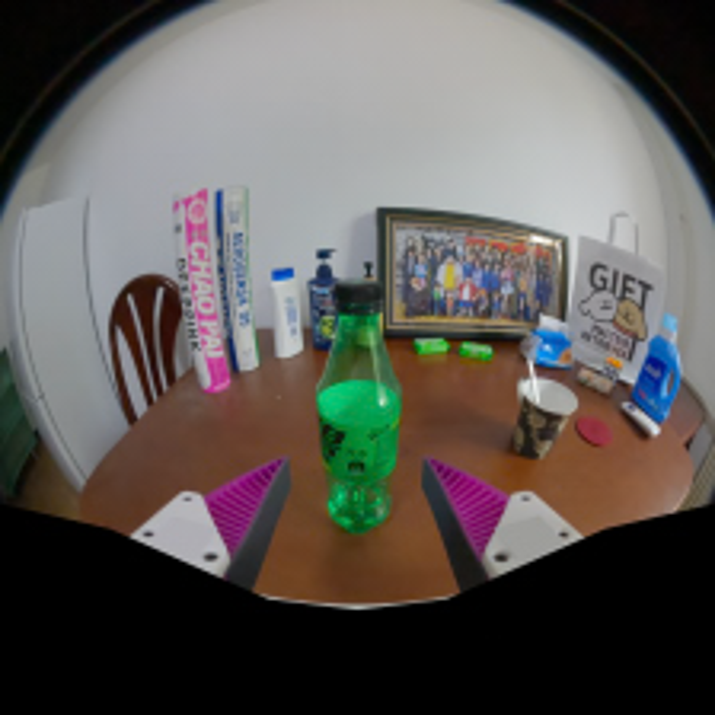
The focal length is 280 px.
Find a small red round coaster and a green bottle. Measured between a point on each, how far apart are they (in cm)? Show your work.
Small red round coaster: pixel (585, 426), depth ~ 37.1 cm
Green bottle: pixel (359, 397), depth ~ 18.2 cm
Gap across the image ~ 43.3 cm
Depth gap = 37.1 - 18.2 = 18.9 cm
Straight-line distance = sqrt(gap across the image**2 + depth gap**2) = sqrt(43.3**2 + 18.9**2) = 47.2 cm
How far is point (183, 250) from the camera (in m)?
0.381
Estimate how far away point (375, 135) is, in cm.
59.6
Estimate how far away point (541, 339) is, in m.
0.579
